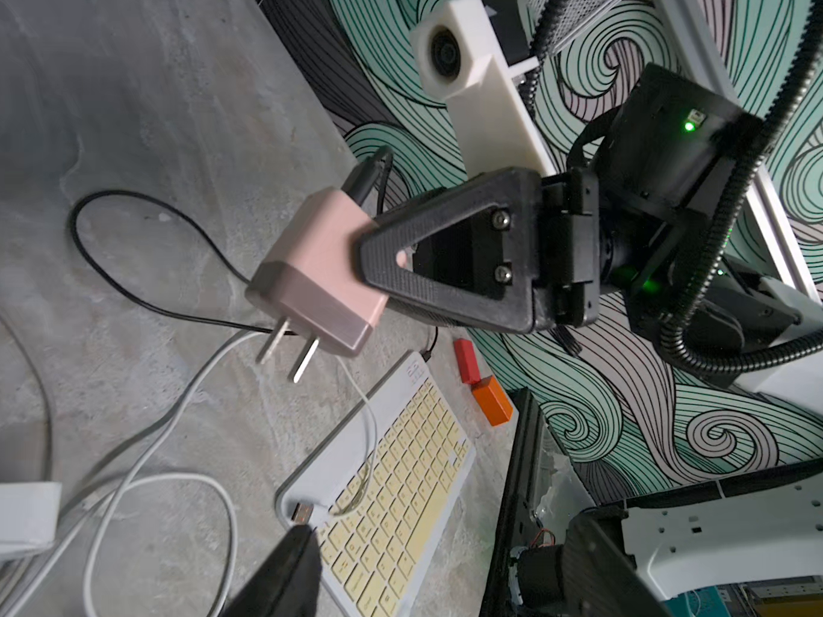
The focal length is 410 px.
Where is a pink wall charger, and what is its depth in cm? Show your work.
Location: (316, 277)
Edge pixels: (268, 253), (375, 327)
Size in the image = sqrt((375 - 268)^2 + (327 - 253)^2) = 130 px
Physical size ≈ 4.4 cm
Depth = focal length * physical size / size in the image = 410 * 4.4 / 130 = 13.9 cm
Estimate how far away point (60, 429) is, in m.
0.220
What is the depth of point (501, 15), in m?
0.188
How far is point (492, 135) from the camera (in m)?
0.202
